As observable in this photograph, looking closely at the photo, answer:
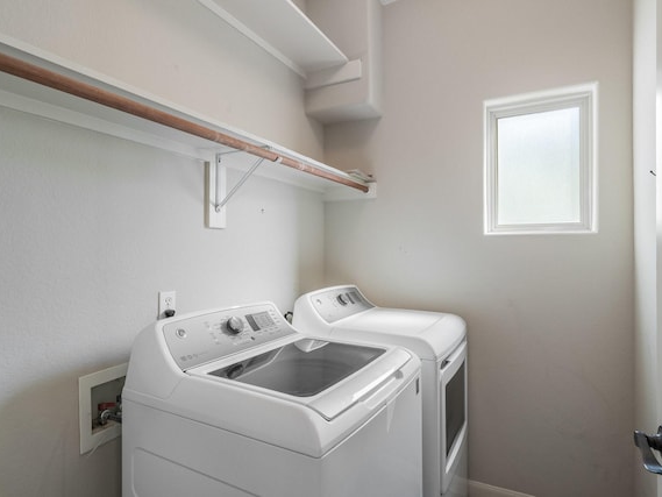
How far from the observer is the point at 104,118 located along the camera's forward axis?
1090 mm

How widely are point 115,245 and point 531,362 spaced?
1964 millimetres

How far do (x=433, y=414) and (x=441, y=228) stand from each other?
1.05m

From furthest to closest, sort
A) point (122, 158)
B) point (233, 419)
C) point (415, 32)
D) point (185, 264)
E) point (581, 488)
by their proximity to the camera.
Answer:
point (415, 32), point (581, 488), point (185, 264), point (122, 158), point (233, 419)

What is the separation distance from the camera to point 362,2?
201 centimetres

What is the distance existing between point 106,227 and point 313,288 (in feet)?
4.27

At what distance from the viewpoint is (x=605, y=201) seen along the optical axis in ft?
5.32

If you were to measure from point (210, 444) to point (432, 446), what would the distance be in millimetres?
877

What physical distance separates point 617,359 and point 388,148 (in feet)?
5.35

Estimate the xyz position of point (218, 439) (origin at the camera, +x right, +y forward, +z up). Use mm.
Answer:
(-265, 817, -449)

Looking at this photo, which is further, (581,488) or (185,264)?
(581,488)

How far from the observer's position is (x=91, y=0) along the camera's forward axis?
42.8 inches

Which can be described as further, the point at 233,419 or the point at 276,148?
the point at 276,148

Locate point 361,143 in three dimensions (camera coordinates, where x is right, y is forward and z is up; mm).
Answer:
(200, 2242, 684)

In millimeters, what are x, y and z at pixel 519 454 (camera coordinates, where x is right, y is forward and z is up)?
(1003, 1801, -1094)

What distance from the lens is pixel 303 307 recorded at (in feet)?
5.54

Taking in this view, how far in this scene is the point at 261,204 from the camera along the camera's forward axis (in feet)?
5.86

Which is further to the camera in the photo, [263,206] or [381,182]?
[381,182]

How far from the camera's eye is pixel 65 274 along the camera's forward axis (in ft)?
3.37

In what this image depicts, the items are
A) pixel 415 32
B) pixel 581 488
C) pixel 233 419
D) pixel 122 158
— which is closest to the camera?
pixel 233 419

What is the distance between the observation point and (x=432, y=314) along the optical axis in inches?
71.7

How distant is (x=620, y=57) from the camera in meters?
1.59

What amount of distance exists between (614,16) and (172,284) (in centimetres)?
233
